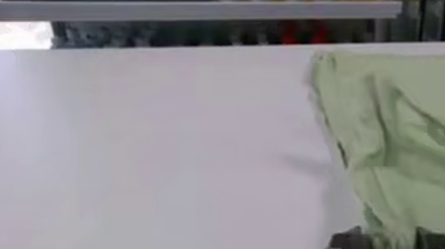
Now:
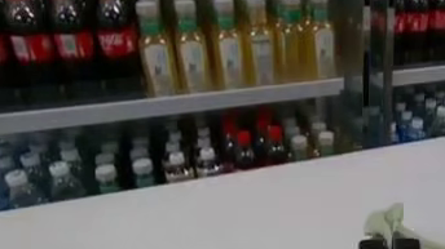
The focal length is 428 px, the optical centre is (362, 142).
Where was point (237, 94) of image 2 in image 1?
[296, 7]
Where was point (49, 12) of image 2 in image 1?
out of view
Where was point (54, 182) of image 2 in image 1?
hidden
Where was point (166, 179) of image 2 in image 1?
hidden
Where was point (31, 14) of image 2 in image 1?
out of view
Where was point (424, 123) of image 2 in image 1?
out of view
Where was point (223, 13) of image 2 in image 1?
out of view
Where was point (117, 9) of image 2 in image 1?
out of view
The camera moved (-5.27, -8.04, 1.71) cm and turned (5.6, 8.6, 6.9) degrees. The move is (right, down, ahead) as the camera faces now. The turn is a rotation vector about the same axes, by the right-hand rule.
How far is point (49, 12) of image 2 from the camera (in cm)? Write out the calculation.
In image 1: out of view, so can't triangulate
Depth by eye ≈ 78.5 cm
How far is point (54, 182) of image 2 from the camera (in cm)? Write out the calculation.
In image 1: hidden, so can't triangulate
Depth by eye ≈ 87.8 cm
